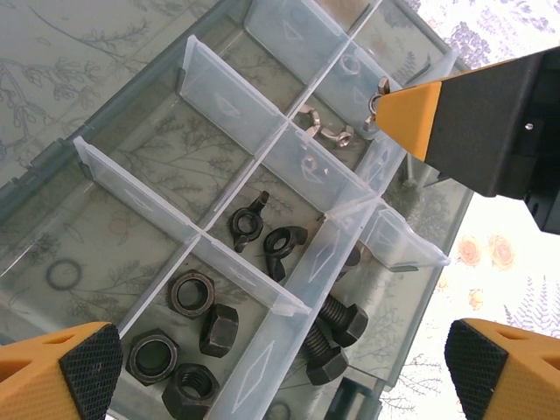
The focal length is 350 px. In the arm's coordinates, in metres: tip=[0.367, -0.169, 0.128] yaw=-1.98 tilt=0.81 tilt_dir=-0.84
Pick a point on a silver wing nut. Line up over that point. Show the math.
Silver wing nut: pixel (378, 97)
Where the gripper would land: (212, 325)
Gap right in the picture: about 0.080 m
Gap up in the picture: about 0.122 m
Picture right, in the arm's axes = (cos(yaw), sin(yaw)) = (cos(-1.98), sin(-1.98)) = (-0.398, -0.917)
Picture up, in the arm's axes = (-sin(yaw), cos(yaw)) = (0.917, -0.398)
Move = gap right * picture right + gap up * picture up = 0.080 * (-0.398, -0.917) + 0.122 * (0.917, -0.398) = (0.080, -0.122) m
New position = tip + move = (0.367, -0.169) + (0.080, -0.122) = (0.447, -0.291) m
Length of the move = sqrt(0.080^2 + (-0.122)^2) = 0.146 m
Lined up before the move (within 0.02 m)? 0.146 >= 0.02, so no
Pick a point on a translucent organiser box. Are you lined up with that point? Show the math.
Translucent organiser box: pixel (229, 115)
Where the gripper would land: (212, 325)
Gap right in the picture: about 0.005 m
Gap up in the picture: about 0.118 m
Picture right, in the arm's axes = (cos(yaw), sin(yaw)) = (cos(-1.98), sin(-1.98)) = (-0.398, -0.917)
Picture up, in the arm's axes = (-sin(yaw), cos(yaw)) = (0.917, -0.398)
Move = gap right * picture right + gap up * picture up = 0.005 * (-0.398, -0.917) + 0.118 * (0.917, -0.398) = (0.106, -0.052) m
New position = tip + move = (0.367, -0.169) + (0.106, -0.052) = (0.473, -0.221) m
Length of the move = sqrt(0.106^2 + (-0.052)^2) = 0.118 m
Lined up (within 0.02 m)? 0.118 >= 0.02, so no
